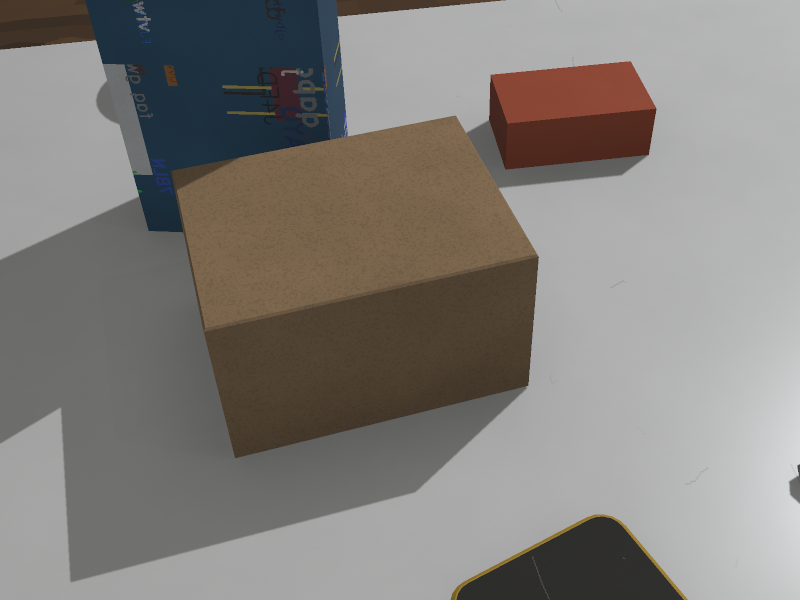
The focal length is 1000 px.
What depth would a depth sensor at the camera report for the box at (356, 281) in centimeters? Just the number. 34.1
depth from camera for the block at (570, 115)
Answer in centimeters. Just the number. 48.1
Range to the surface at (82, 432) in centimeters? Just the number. 38.7
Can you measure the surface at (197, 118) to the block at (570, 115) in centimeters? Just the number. 17.7
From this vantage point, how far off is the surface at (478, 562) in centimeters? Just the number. 34.1
